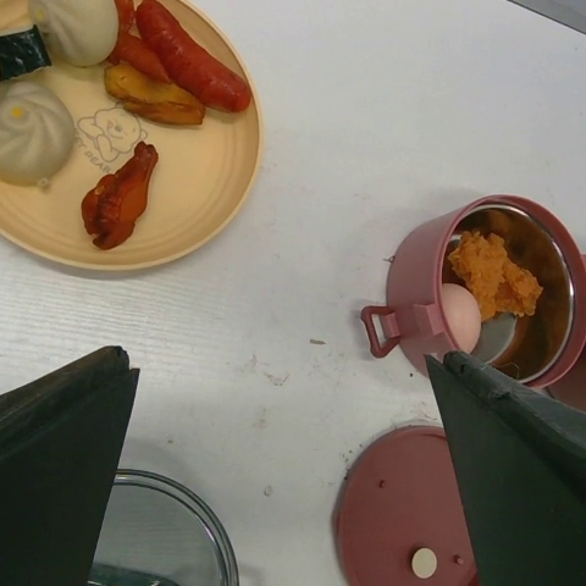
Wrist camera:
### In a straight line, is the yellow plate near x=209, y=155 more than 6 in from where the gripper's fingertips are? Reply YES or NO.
YES.

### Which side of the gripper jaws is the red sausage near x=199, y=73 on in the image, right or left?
Left.

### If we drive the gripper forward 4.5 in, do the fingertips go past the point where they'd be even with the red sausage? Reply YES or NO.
NO.

